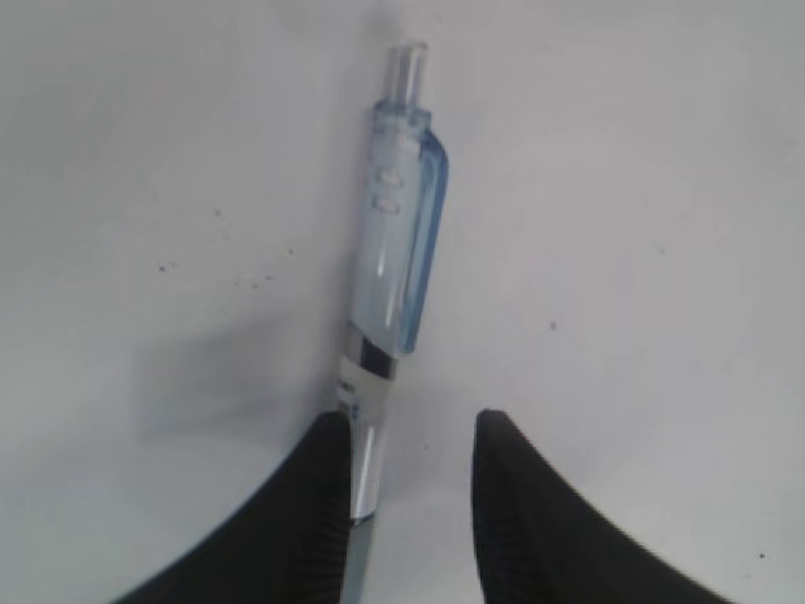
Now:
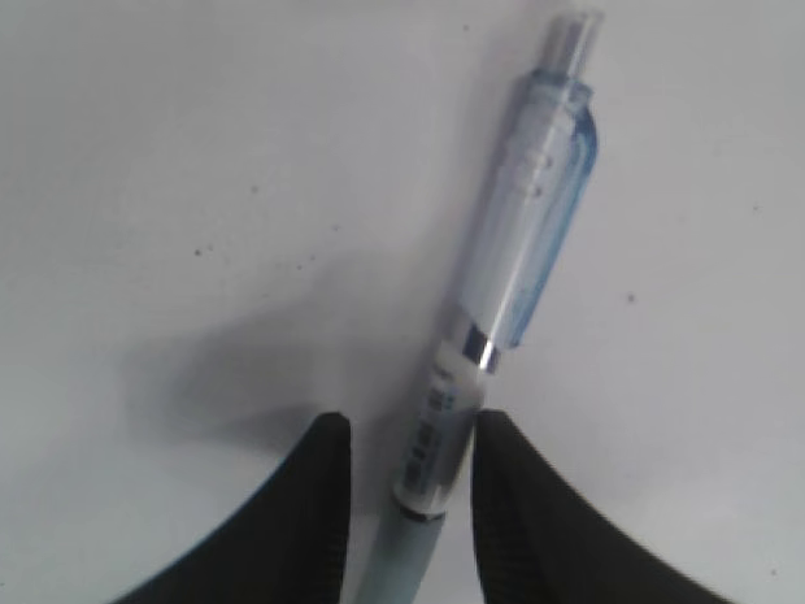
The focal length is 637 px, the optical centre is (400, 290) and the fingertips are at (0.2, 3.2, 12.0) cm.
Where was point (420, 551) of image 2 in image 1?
[355, 554]
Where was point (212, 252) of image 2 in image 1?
[174, 269]
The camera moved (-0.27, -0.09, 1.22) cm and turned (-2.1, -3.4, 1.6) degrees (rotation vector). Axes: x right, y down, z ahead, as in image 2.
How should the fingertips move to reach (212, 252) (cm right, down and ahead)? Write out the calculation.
Match in image 1: (174, 269)
Lens distortion: small
Corrected for the turn = (174, 269) rotated by (2.1, 3.4, -1.6) degrees = (215, 252)
Shift in x = 215 - 212 = 3 px, too small to triangulate
Depth ≈ 11.4 cm
Right of the camera = (x - centre x) · depth / focal length = (212 - 400) · 11.4 / 637 = -3.4 cm
Down from the camera = (y - centre y) · depth / focal length = (252 - 290) · 11.4 / 637 = -0.7 cm
Offset = (right, down, depth) - fingertips = (-3.4, -0.7, 11.4) - (0.2, 3.2, 12.0) = (-3.6, -3.9, -0.6) cm
Between the fingers? no
